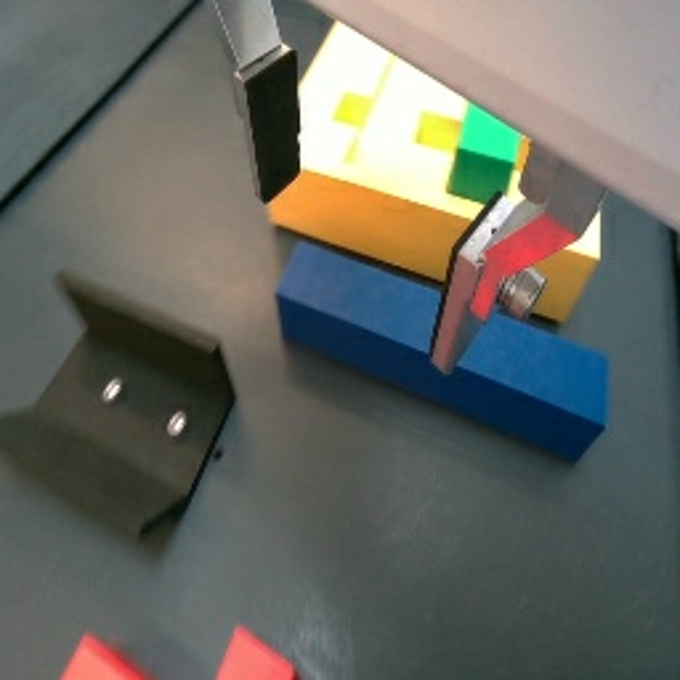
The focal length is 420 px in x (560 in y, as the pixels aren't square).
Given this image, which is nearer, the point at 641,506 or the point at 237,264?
the point at 641,506

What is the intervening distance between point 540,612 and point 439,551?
0.181ft

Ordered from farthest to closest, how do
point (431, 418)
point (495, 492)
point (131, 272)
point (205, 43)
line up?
1. point (205, 43)
2. point (131, 272)
3. point (431, 418)
4. point (495, 492)

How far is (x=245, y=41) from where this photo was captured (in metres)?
0.13

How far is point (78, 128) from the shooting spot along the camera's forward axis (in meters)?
0.41

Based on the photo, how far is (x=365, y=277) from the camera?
26.9cm

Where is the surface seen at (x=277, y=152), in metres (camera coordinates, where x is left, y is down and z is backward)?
(0.020, -0.051, -0.151)

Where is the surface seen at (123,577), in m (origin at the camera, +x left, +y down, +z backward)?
(0.115, 0.099, -0.227)

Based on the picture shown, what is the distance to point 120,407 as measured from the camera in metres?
0.27

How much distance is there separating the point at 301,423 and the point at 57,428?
0.495ft

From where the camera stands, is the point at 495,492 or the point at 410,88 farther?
the point at 410,88

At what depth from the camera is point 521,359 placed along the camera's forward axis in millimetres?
240

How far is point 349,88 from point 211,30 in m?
0.25

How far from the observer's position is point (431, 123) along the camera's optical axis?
0.32 meters

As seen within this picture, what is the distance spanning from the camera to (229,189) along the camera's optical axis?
0.36 m

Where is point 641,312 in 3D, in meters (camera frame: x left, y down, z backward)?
(-0.225, -0.015, -0.298)

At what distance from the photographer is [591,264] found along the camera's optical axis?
25.4 cm

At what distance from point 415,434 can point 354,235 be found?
0.12m

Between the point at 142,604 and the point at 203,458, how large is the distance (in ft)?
0.21

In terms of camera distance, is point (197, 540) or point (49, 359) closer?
point (197, 540)

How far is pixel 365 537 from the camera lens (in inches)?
9.21

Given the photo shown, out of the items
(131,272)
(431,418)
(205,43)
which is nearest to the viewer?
(431,418)

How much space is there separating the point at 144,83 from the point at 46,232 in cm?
17.4
